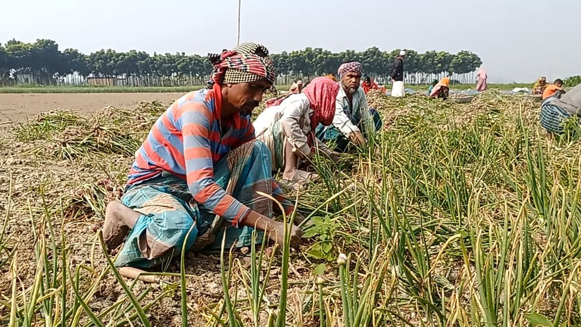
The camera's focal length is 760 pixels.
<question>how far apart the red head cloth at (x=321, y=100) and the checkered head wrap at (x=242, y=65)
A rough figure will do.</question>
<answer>1.8m.</answer>
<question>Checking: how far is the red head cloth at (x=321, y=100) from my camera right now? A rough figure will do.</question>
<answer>4.9m.</answer>
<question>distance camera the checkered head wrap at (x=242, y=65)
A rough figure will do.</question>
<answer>3.1m.</answer>
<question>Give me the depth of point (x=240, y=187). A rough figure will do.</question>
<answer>3.3m.</answer>
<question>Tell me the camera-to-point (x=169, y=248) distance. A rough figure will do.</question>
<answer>3.0m.</answer>
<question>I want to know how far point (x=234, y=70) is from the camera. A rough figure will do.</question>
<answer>3.1m.</answer>
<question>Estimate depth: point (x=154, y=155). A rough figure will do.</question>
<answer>3.2m.</answer>
